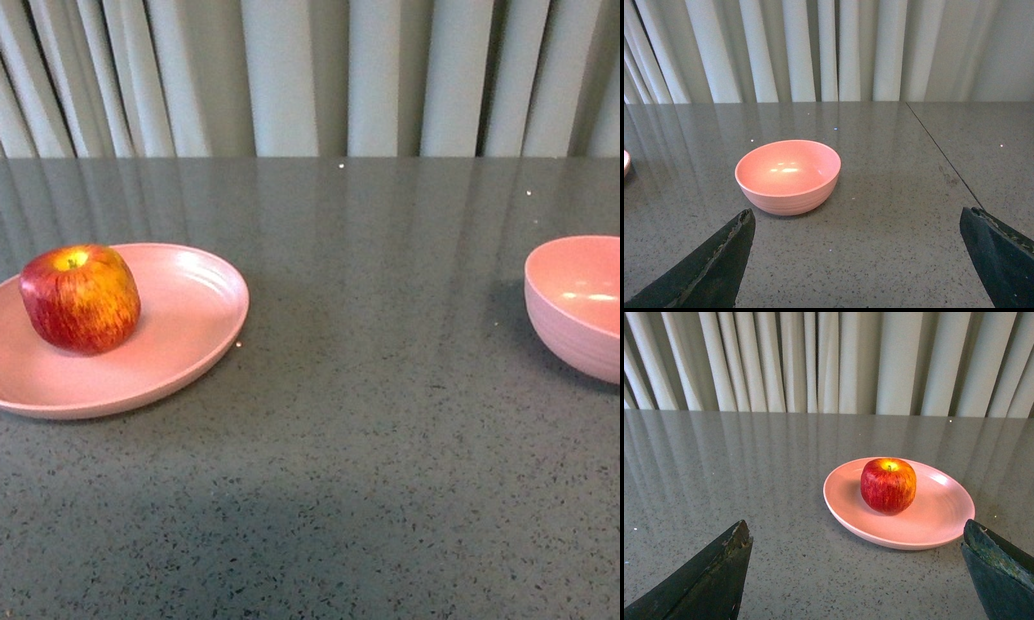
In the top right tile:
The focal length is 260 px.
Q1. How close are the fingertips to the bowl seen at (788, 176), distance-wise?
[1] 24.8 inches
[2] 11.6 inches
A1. [2]

